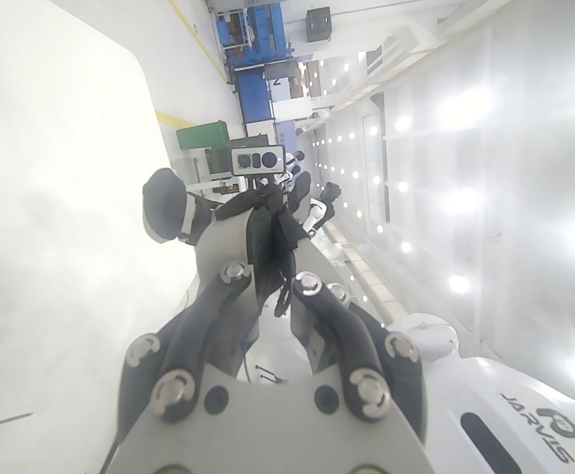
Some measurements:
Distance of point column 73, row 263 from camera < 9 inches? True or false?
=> false
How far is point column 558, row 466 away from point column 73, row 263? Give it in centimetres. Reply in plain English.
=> The distance separating point column 558, row 466 and point column 73, row 263 is roughly 59.0 centimetres.
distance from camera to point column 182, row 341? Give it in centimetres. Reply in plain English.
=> The camera sees point column 182, row 341 at a depth of 7.2 centimetres.
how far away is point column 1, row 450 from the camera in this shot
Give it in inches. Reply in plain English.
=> Seen from the camera, point column 1, row 450 lies at a depth of 9.7 inches.
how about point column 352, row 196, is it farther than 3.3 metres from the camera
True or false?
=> true
